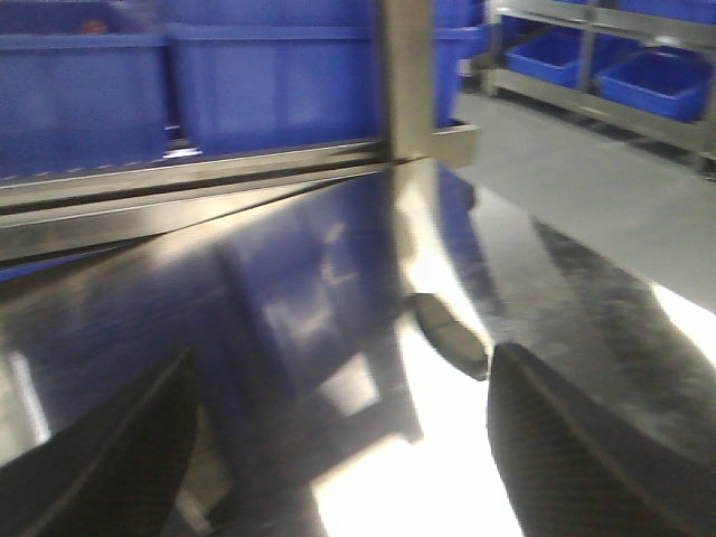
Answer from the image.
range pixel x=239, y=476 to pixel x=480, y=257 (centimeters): 33
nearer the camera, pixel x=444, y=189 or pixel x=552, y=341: pixel x=552, y=341
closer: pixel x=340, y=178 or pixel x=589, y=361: pixel x=589, y=361
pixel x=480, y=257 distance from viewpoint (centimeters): 58
